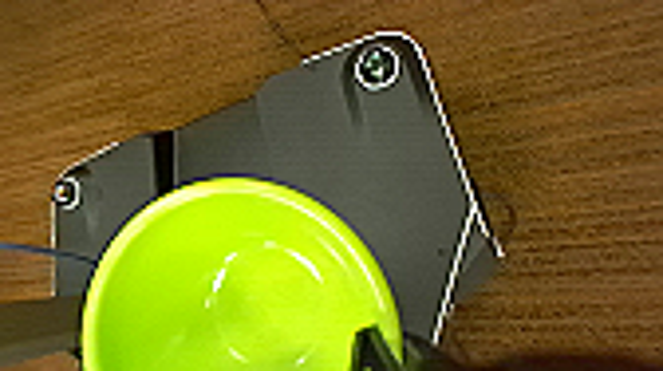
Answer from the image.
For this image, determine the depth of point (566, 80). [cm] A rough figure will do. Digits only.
60
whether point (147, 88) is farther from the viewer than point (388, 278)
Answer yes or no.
Yes.
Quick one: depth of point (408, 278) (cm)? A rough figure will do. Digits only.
38
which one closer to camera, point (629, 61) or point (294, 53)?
point (629, 61)
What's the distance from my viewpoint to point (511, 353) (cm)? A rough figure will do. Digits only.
60
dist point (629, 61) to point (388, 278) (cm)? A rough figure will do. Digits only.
53
